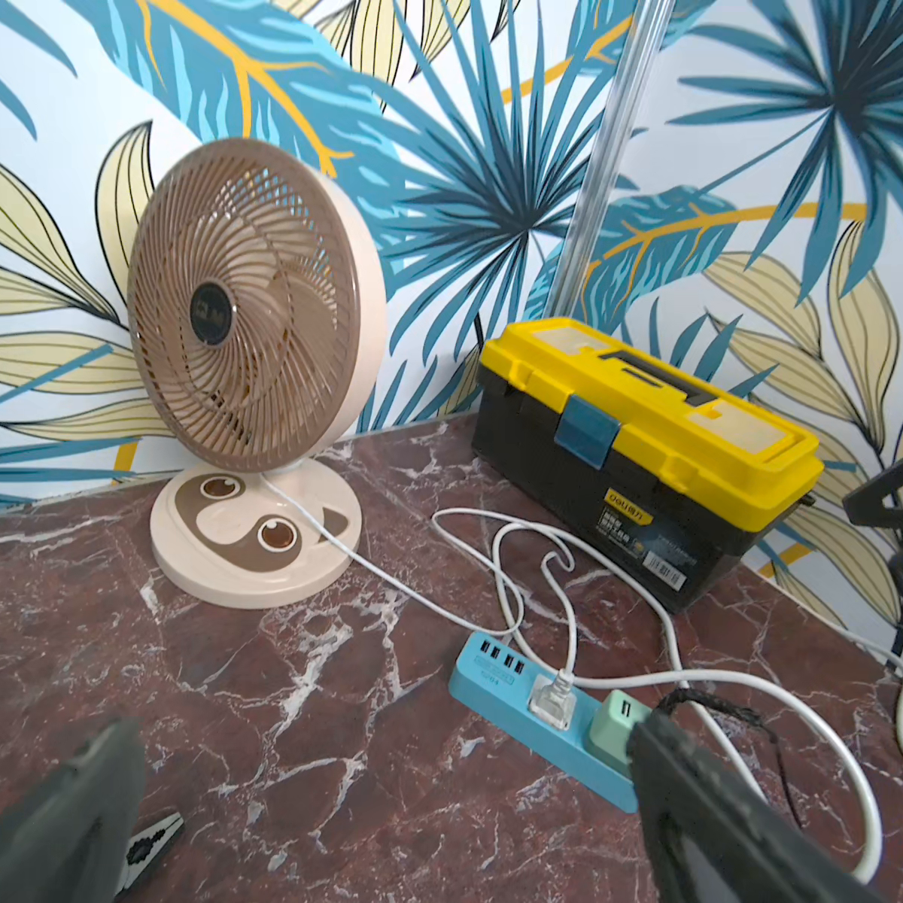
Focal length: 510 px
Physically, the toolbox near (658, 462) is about 337 millimetres in length.
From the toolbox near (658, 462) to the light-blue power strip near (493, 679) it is 262 millimetres.
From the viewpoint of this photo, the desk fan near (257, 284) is 362 millimetres away.
